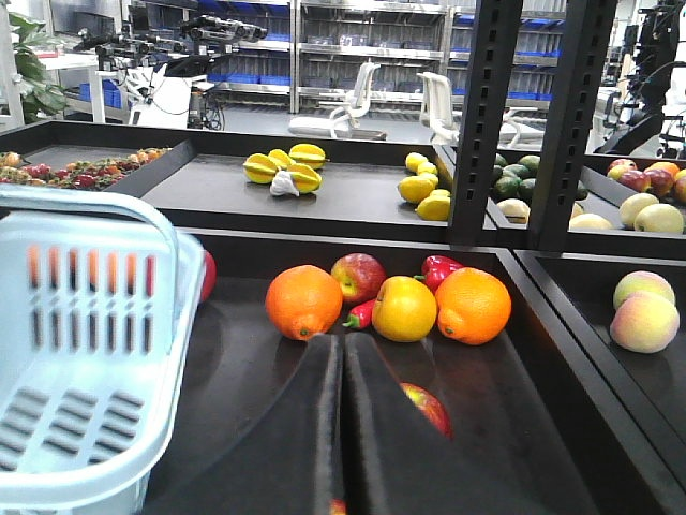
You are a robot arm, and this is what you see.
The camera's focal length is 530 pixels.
Prompt: I need the actual distance from the spot at (65, 226) to the spot at (337, 431), not the on-screen one.
Response: Just about 17.9 inches.

Prompt: Taking 10 inches as the threshold, is the spot at (65, 226) beyond it from the camera? (yes/no)
Response: yes

Prompt: When you look at this picture and think about how far things are from the camera, which would you say is nearer, the spot at (661, 182) or the spot at (105, 369)?
Response: The spot at (105, 369) is closer to the camera.

